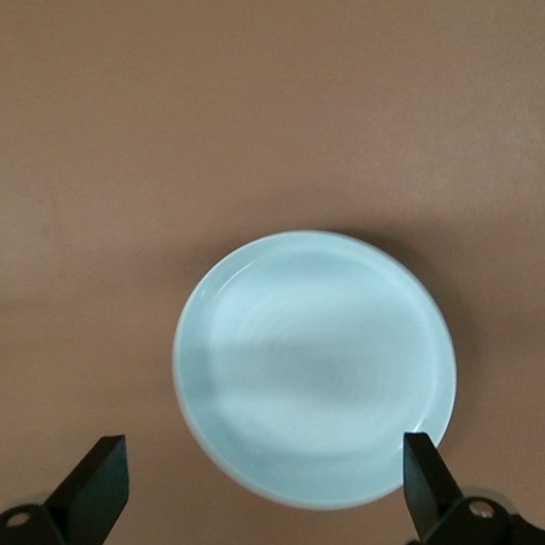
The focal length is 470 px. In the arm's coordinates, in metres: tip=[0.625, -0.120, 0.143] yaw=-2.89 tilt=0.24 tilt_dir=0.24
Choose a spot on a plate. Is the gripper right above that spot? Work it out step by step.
Plate: pixel (315, 355)
Where the gripper would land: (334, 334)
Offset right in the picture ≈ -0.013 m
Offset up in the picture ≈ -0.016 m
Picture right, in the arm's axes = (cos(yaw), sin(yaw)) = (cos(-2.89), sin(-2.89)) = (-0.969, -0.249)
Picture up, in the arm's axes = (-sin(yaw), cos(yaw)) = (0.249, -0.969)
Move = offset right × picture right + offset up × picture up = -0.013 × (-0.969, -0.249) + (-0.016) × (0.249, -0.969) = (0.009, 0.019) m
New position = tip + move = (0.625, -0.120) + (0.009, 0.019) = (0.634, -0.101) m
Distance to move = √(0.009² + 0.019²) = 0.021 m
Lined up (within 0.02 m)? 0.021 ≥ 0.02, so no
